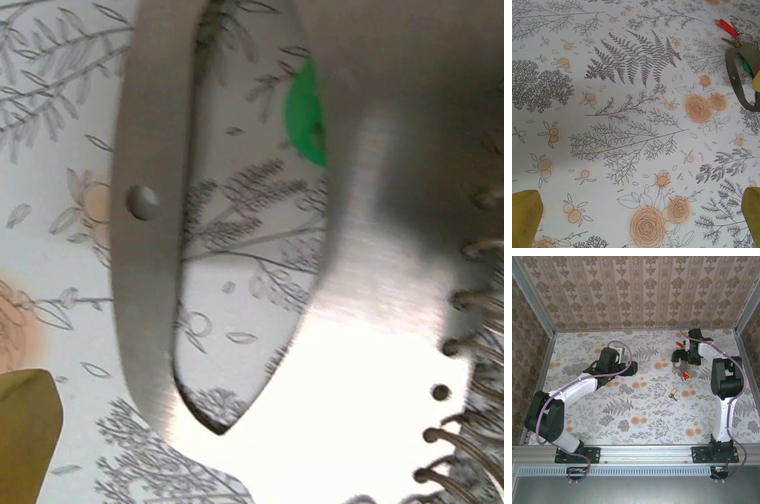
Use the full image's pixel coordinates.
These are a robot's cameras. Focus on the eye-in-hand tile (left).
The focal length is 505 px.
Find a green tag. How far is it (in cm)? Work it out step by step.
Location: (304, 112)
Opposite edges: (297, 72), (308, 161)
Span in pixels = √((308 - 297)² + (161 - 72)²) = 90 px
Real span ≈ 1.8 cm
Depth = focal length · real span / span in pixels = 505 · 1.8 / 90 = 10.1 cm
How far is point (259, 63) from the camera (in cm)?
10.5
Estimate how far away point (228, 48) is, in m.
0.106
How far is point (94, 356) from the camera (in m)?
0.126
